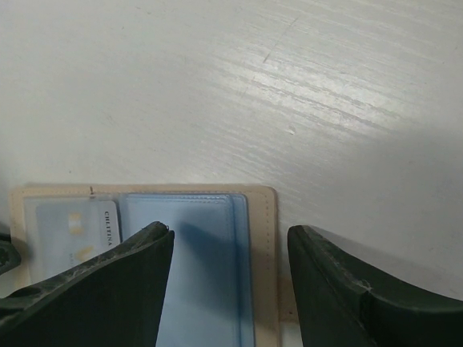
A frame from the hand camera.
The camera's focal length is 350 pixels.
**Question:** If a divider were set up midway between the light blue card at (71, 232) and the blue sleeve at (206, 264), which compartment would the light blue card at (71, 232) end up in, from the camera's view: right or left?
**Answer:** left

**Question:** Is it wrong to say the blue sleeve at (206, 264) isn't to the left of the light blue card at (71, 232)?
**Answer:** no

